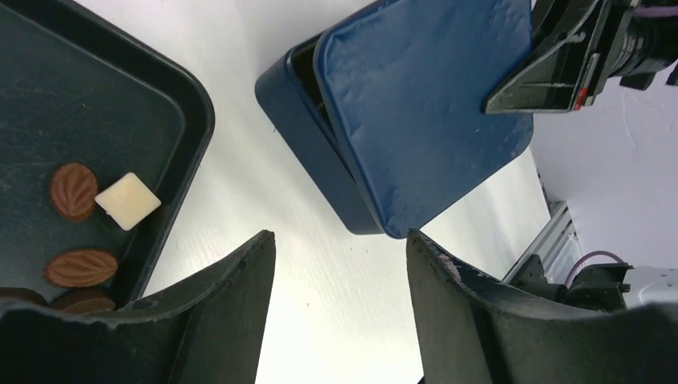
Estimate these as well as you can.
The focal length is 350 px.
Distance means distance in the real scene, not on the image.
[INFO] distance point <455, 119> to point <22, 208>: 300 millimetres
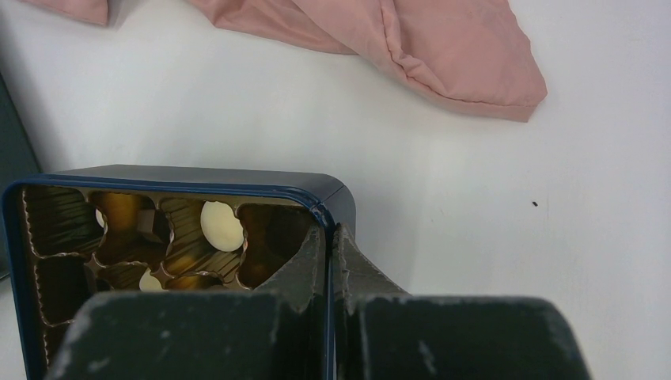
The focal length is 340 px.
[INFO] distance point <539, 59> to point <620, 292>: 207 millimetres
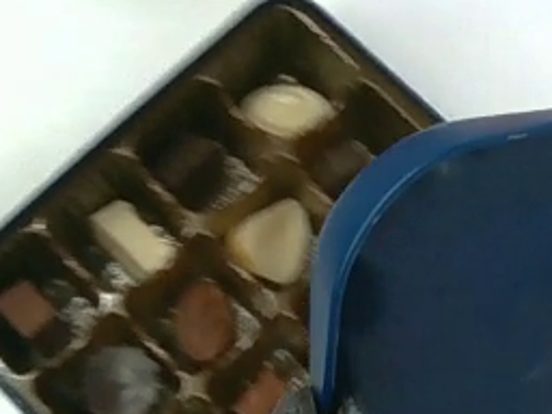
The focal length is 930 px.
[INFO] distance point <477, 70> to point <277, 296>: 147 millimetres
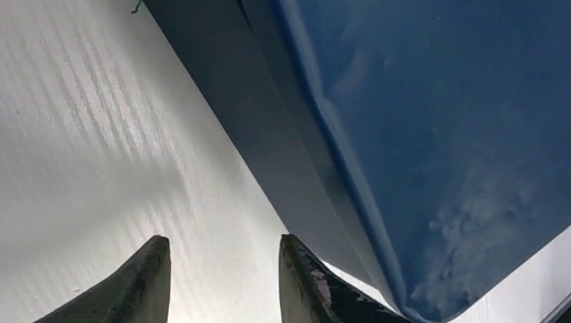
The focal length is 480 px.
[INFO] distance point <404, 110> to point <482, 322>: 255 millimetres
